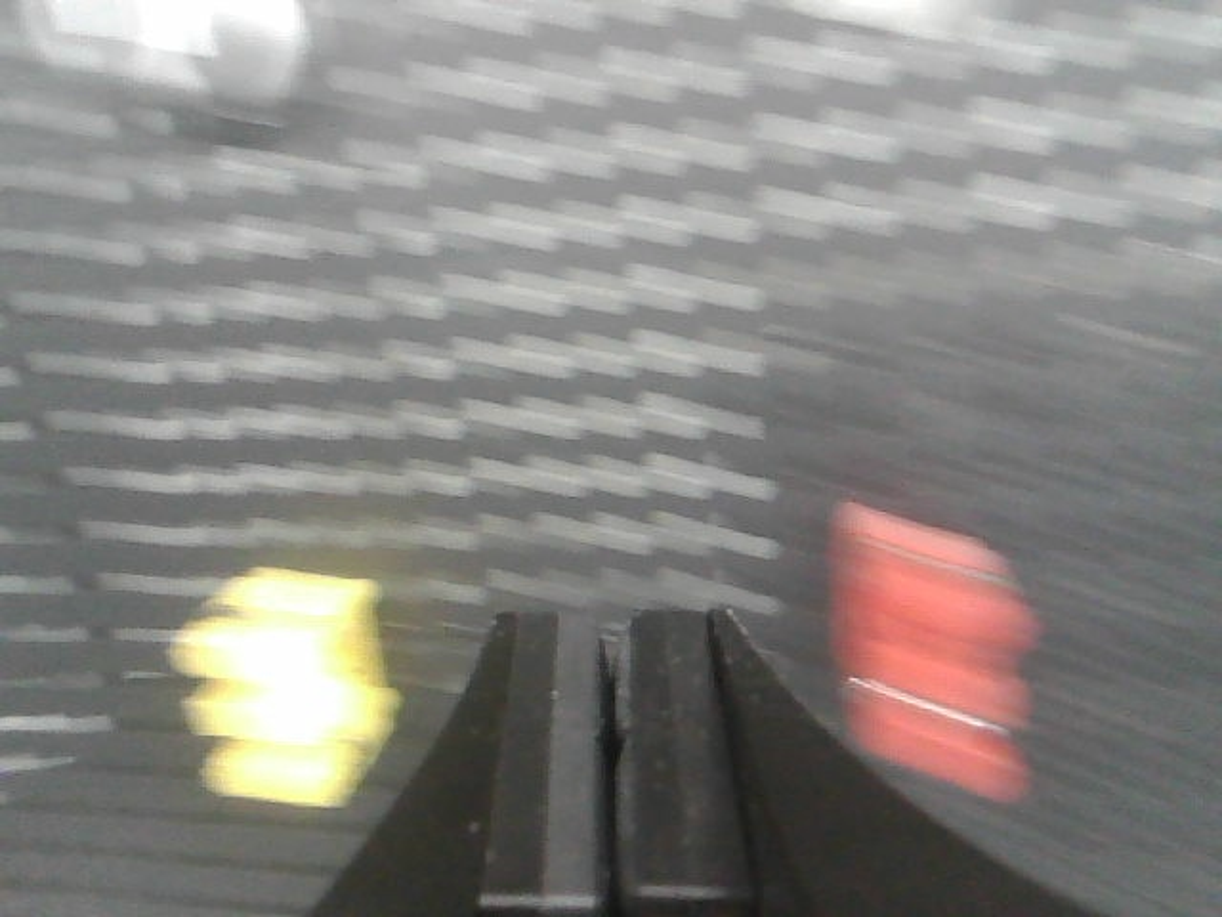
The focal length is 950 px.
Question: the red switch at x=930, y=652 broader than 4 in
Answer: no

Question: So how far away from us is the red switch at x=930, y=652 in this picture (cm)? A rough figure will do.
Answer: 23 cm

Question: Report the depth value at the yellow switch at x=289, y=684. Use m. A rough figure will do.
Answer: 0.24 m

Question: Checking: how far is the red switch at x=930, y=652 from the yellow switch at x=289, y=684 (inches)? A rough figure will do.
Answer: 6 in

